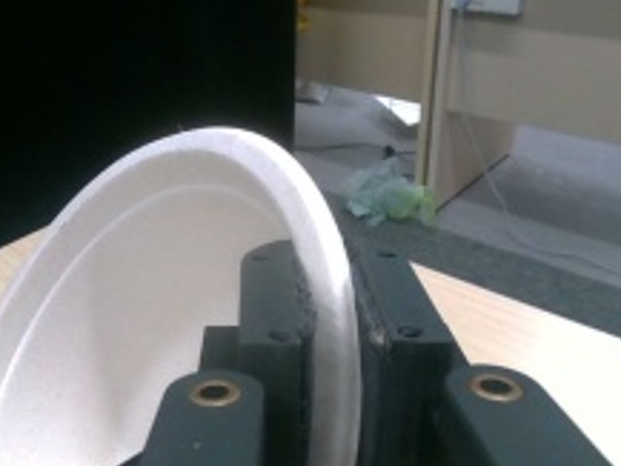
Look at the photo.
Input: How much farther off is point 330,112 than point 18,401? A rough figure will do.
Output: ~8 feet
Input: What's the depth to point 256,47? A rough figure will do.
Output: ~5 feet
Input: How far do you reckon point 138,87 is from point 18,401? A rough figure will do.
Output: ~4 feet
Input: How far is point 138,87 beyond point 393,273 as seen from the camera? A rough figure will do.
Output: ~4 feet
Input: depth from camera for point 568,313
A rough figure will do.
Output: ~5 feet
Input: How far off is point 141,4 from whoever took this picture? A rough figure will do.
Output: ~4 feet
